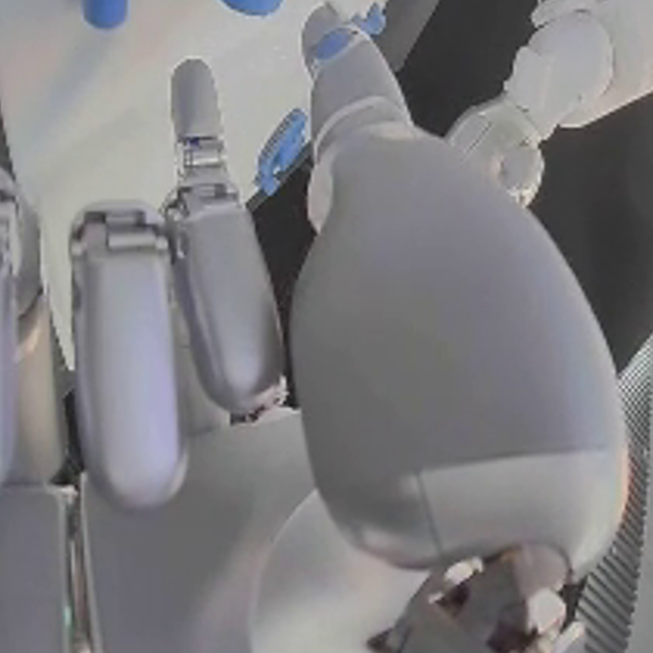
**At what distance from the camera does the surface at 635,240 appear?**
Around 94.6cm.

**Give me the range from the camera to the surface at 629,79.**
Around 34.4cm.

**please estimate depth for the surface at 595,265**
Around 101.9cm.

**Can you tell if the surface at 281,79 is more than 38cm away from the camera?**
No.

